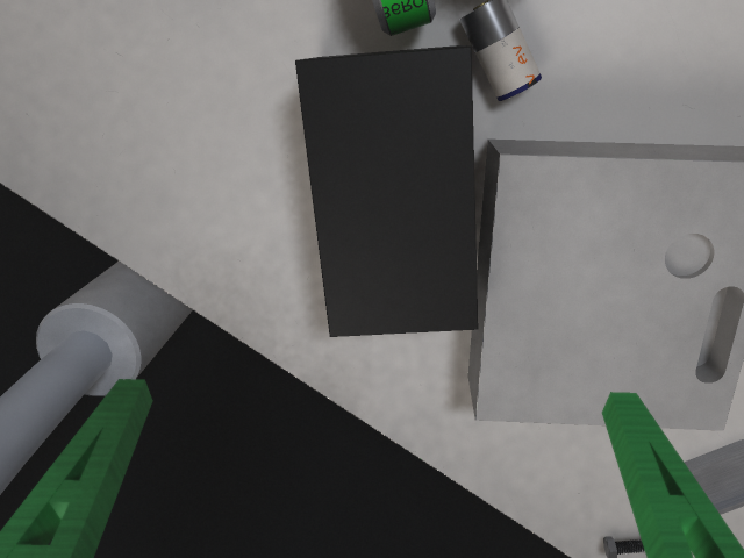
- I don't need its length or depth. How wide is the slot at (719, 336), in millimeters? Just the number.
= 22
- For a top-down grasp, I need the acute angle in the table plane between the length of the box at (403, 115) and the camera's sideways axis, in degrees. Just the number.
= 85
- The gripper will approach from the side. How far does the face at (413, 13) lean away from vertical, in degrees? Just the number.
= 34
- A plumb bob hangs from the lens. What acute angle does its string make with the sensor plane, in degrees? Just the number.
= 68
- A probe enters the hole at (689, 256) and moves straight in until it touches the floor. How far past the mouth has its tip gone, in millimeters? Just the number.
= 6
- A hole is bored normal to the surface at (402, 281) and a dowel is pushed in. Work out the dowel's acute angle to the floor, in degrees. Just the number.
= 90
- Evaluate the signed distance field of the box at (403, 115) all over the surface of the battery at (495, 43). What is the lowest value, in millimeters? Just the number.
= 6
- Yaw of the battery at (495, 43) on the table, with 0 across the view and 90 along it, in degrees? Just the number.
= 60
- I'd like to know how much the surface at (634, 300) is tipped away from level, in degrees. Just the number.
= 0
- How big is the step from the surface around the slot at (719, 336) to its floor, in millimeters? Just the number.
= 24
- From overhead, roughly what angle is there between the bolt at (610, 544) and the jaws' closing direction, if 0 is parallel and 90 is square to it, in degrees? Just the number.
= 10
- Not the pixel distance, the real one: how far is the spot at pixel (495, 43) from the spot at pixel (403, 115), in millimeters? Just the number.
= 96
